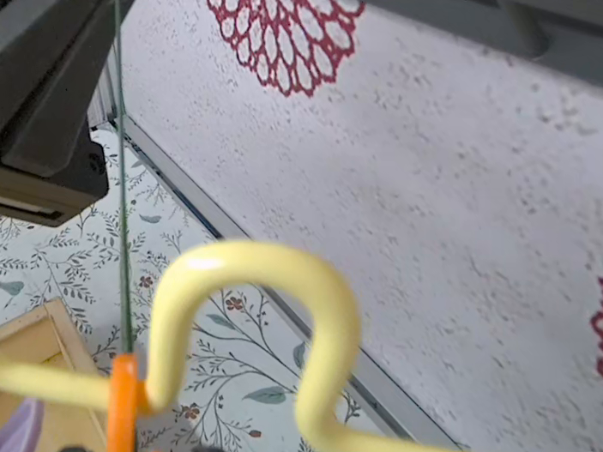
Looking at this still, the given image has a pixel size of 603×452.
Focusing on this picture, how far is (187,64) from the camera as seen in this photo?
608 mm

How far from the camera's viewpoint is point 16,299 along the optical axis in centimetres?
54.8

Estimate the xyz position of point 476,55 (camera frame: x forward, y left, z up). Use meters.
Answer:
(0.345, -0.090, 0.089)

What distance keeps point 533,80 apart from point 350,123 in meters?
0.145

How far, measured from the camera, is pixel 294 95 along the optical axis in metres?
0.489

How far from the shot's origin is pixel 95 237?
0.618 m

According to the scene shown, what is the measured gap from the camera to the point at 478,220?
0.399 m

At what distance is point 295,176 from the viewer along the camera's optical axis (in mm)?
533

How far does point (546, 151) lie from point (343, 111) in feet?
0.486

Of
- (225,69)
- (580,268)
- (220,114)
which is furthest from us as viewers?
(220,114)

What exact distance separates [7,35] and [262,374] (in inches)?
16.35

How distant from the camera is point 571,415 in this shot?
40.9cm

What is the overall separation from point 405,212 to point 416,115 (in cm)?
7.3

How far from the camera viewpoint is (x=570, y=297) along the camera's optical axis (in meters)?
0.373

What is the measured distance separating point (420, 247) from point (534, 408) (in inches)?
4.35

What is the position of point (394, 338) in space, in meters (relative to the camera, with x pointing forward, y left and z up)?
(0.518, -0.067, -0.081)

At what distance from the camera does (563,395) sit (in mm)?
408

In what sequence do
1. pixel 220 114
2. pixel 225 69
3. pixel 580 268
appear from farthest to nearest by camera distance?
pixel 220 114 → pixel 225 69 → pixel 580 268

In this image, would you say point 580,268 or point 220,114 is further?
point 220,114

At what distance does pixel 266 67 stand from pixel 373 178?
5.19 inches

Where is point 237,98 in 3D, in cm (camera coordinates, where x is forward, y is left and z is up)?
(55.6, 6.4, 11.7)

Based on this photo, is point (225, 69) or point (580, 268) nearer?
point (580, 268)
